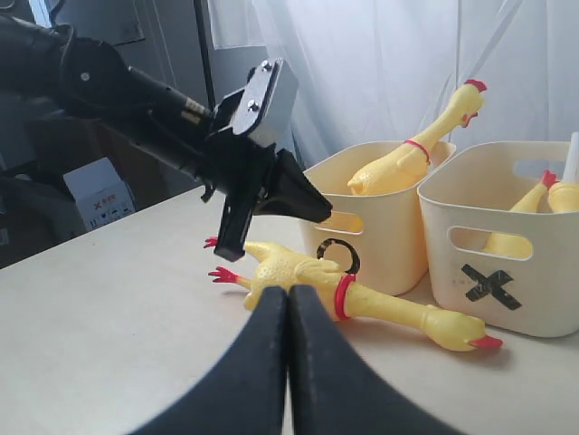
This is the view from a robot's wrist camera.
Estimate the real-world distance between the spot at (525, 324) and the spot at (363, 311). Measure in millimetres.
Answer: 161 mm
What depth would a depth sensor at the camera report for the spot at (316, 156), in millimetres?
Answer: 1250 mm
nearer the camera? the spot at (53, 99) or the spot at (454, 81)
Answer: The spot at (53, 99)
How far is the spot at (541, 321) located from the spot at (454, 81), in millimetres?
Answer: 481 mm
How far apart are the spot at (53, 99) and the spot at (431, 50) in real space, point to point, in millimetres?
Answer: 680 mm
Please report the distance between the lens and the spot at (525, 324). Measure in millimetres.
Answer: 455 mm
